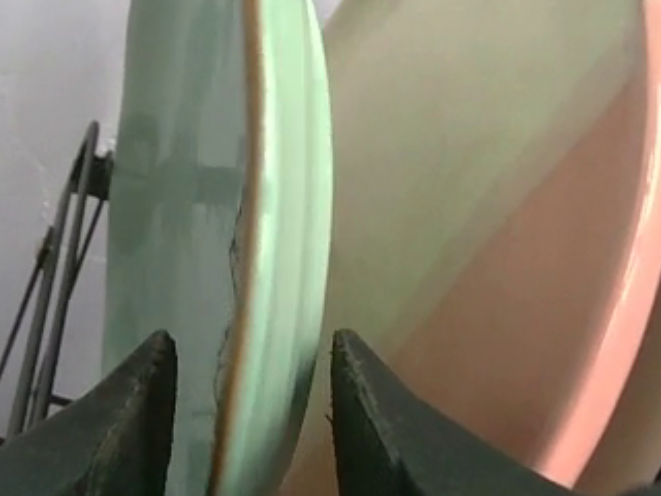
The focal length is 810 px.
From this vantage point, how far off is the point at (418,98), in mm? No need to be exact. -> 215 millimetres
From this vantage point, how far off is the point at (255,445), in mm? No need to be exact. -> 115 millimetres
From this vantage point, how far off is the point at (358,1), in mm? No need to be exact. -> 268 millimetres
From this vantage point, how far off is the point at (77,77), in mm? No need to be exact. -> 349 millimetres
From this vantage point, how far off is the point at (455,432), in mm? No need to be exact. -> 97 millimetres
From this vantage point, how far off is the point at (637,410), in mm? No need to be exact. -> 142 millimetres
